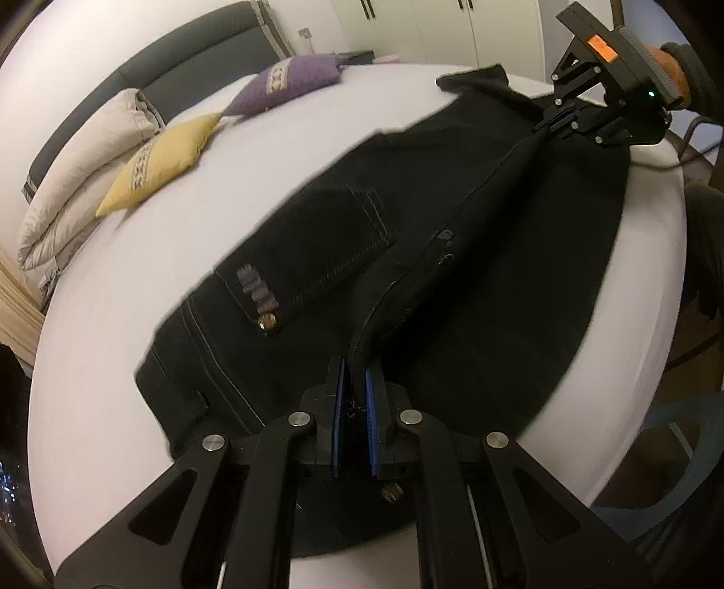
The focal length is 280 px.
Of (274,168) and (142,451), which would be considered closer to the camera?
(142,451)

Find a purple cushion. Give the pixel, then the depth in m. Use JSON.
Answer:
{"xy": [290, 81], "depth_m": 0.781}

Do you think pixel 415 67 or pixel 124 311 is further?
pixel 415 67

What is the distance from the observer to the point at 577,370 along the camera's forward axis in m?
0.161

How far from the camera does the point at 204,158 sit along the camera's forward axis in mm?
731

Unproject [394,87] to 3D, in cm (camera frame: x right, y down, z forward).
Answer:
(10.5, -60.5, 63.5)

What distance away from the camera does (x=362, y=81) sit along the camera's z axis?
0.766m

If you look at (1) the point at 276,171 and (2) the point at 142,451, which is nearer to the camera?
(2) the point at 142,451

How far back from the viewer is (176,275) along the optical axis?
383 millimetres

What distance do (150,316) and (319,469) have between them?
42.4 cm

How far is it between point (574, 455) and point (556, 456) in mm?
16

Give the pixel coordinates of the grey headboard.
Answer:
[181, 63]

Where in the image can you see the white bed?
(112, 317)

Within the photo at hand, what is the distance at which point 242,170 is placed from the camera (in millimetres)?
536

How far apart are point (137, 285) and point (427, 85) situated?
2.819 ft

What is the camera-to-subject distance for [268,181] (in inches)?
17.96

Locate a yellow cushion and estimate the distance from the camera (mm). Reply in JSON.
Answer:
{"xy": [159, 159], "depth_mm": 659}

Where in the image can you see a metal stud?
[269, 321]

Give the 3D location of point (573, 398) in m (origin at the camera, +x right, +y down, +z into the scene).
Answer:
(0.161, 0.075, 0.152)

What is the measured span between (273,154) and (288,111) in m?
0.374

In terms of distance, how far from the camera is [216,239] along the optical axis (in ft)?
1.309

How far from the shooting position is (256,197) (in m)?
0.434
